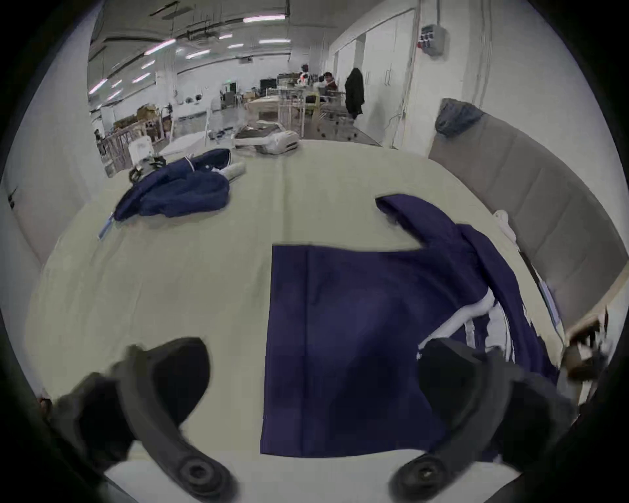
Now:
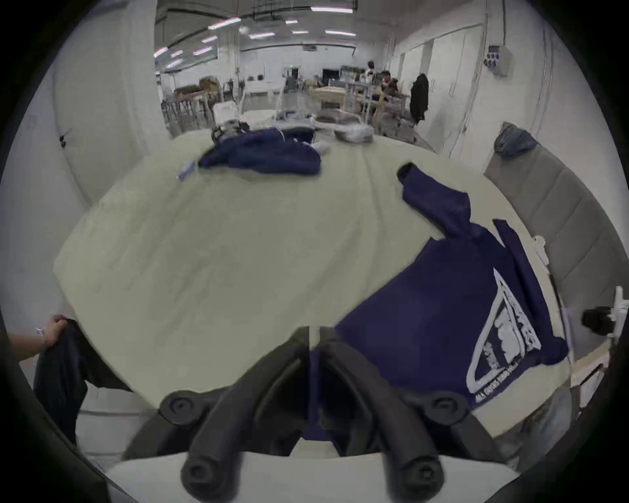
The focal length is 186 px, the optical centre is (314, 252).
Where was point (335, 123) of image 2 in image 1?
[256, 137]
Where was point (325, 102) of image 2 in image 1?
[262, 112]
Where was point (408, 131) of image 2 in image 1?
[347, 127]
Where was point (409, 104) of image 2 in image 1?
[344, 101]
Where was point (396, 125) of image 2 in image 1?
[334, 124]
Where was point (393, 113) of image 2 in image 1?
[330, 112]
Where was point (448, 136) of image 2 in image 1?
[388, 125]
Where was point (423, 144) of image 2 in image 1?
[363, 138]
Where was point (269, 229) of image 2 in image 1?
[171, 290]
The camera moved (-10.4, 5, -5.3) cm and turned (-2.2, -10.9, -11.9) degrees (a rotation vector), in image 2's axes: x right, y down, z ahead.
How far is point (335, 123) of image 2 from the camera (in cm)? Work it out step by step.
Match in image 1: (256, 137)
Lens distortion: too large to triangulate
Estimated depth ~ 65.9 cm
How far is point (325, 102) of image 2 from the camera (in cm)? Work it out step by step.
Match in image 1: (262, 112)
Lens distortion: too large to triangulate
Estimated depth ~ 351.1 cm
